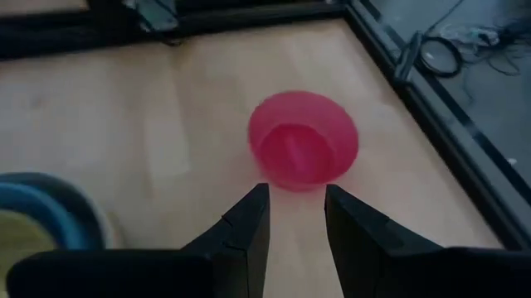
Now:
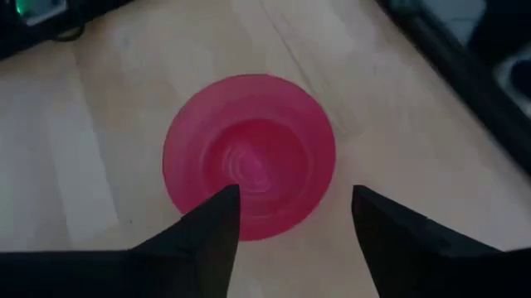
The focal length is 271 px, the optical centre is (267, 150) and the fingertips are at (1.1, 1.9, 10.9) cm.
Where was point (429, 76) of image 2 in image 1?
[412, 125]
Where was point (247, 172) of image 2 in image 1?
[291, 156]
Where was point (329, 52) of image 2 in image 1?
[348, 96]
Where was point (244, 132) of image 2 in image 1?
[293, 129]
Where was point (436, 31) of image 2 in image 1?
[420, 98]
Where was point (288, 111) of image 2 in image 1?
[325, 121]
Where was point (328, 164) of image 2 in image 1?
[348, 162]
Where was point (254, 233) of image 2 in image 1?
[295, 187]
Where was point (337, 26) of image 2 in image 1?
[354, 82]
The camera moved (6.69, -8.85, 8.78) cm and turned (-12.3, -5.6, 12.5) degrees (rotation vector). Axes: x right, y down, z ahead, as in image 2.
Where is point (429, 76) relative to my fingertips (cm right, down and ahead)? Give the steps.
Same point in image 1: (412, 125)
Lens distortion: small
With the camera's turn undone = (412, 125) rotated by (12.3, 5.6, -12.5) degrees = (441, 23)
Parallax in y = 23 - 76 = -53 px
Pixels from centre = 23 - 150 = -127 px
Depth = (focal length * move down - pixels from centre * move ahead) / parallax = (271 * (-8.85) - (-127) * 8.78) / (-53) = (-2398.35 - (-1115.06)) / (-53) = -1283.29 / (-53) = 24.2 cm
Right of the camera ≈ 14.6 cm
Down from the camera ≈ -6.7 cm
Offset = (right, down, depth) - fingertips = (14.6, -6.7, 24.2) - (1.1, 1.9, 10.9) = (13.5, -8.6, 13.3) cm
If I closed now, would that point be between the fingertips? no
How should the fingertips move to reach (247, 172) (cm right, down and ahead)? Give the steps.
Same point in image 1: (291, 156)
Lens distortion: small
With the camera's turn undone = (291, 156) rotated by (12.3, 5.6, -12.5) degrees = (313, 89)
Parallax in y = 89 - 172 = -83 px
Pixels from centre = 89 - 150 = -61 px
Depth = (focal length * move down - pixels from centre * move ahead) / parallax = (271 * (-8.85) - (-61) * 8.78) / (-83) = (-2398.35 - (-535.58)) / (-83) = -1862.77 / (-83) = 22.4 cm
Right of the camera = (x - centre x) * depth / focal length = (247 - 267) * 22.4 / 271 = -1.7 cm
Down from the camera = (y - centre y) * depth / focal length = (172 - 150) * 22.4 / 271 = 1.8 cm
Offset = (right, down, depth) - fingertips = (-1.7, 1.8, 22.4) - (1.1, 1.9, 10.9) = (-2.8, -0.1, 11.5) cm
If I closed now, would that point be between the fingertips? no
